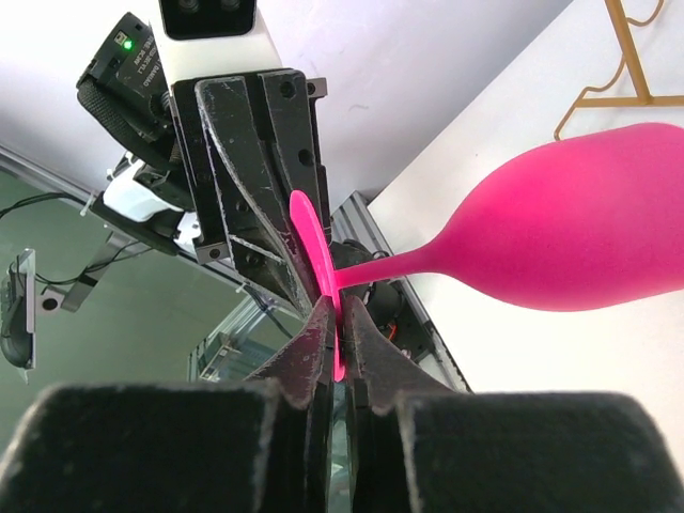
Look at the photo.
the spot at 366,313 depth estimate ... 123 millimetres
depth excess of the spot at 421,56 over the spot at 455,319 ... 190 millimetres
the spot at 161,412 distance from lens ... 33 millimetres
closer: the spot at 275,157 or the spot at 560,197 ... The spot at 560,197
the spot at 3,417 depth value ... 1220 millimetres
